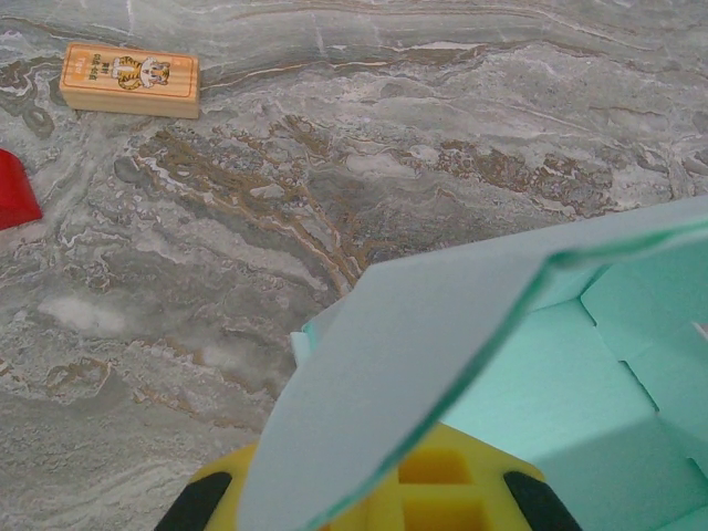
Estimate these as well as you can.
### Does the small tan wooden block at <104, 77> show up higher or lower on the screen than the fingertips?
Higher.

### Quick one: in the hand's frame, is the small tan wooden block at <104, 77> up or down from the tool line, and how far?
Up 6.4 cm.

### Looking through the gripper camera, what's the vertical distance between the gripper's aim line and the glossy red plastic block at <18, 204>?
Up 1.9 cm.

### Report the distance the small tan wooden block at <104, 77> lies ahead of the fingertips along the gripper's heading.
15.3 cm.

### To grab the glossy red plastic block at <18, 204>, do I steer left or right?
Left.

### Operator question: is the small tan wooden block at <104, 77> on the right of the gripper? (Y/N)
N.

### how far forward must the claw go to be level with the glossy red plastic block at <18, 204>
10.0 cm.

